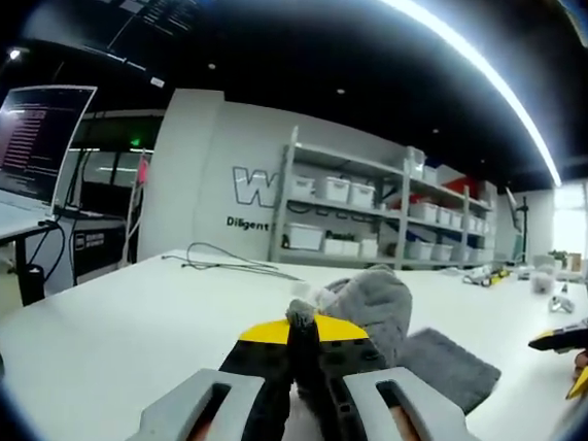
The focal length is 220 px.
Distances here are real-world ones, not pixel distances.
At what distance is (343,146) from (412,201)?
143.1 cm

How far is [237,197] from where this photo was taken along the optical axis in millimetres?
2703

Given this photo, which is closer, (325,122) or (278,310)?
(278,310)

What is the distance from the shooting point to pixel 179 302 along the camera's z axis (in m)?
0.374

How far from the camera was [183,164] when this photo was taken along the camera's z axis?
260.3 cm

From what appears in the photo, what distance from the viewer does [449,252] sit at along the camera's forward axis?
113.80 inches

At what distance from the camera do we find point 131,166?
8.914 ft

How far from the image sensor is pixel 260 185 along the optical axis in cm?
276.3

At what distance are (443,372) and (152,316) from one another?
43.2 cm

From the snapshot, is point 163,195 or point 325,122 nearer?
point 163,195

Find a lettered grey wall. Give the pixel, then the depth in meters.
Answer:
(205, 171), 2.651 meters

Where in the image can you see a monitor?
(35, 141)

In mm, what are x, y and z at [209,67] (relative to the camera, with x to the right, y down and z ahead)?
(-1202, -2133, 2335)

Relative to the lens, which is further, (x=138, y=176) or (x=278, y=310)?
(x=138, y=176)

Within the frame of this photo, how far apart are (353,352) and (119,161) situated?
13.278 feet

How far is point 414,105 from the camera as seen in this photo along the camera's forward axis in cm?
258.6

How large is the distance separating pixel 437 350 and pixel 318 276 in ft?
2.155

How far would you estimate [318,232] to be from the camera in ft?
8.280

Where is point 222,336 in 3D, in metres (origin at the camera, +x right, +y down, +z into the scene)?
(-0.110, 0.176, 0.286)
